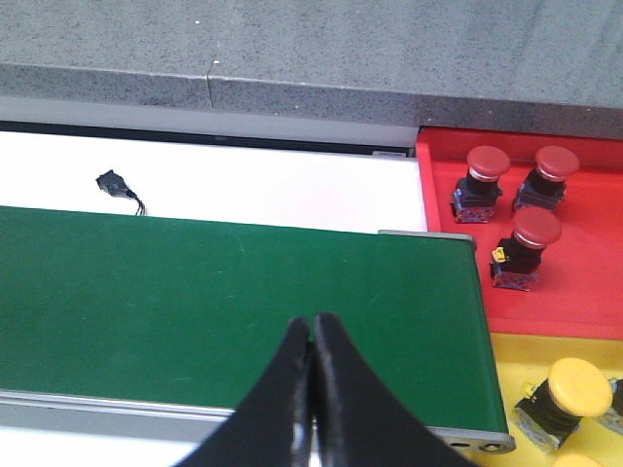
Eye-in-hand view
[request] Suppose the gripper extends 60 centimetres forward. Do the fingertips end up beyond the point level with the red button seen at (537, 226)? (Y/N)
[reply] Y
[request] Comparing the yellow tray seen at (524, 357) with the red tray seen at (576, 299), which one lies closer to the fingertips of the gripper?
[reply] yellow tray
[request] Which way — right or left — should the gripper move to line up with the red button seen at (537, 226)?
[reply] right
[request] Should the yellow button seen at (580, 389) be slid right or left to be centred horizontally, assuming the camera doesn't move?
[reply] left
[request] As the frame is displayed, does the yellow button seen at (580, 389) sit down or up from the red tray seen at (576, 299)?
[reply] down
